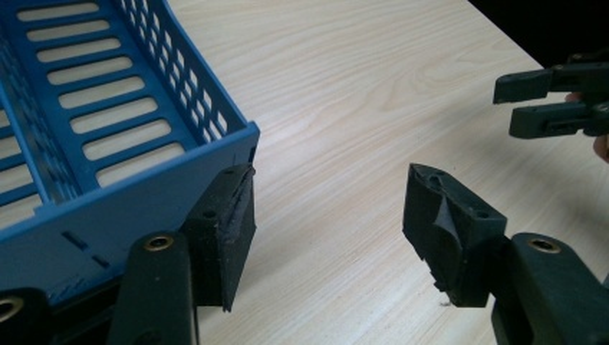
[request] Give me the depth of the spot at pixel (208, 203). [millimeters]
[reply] 77 millimeters
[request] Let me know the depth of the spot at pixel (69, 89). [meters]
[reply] 0.231 meters
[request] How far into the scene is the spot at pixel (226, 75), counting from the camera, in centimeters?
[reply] 28.0 centimeters
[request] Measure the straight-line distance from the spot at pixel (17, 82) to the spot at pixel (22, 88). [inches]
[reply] 0.3 inches
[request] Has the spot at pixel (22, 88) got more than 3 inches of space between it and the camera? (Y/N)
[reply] Y
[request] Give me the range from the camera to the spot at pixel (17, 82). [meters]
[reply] 0.181 meters
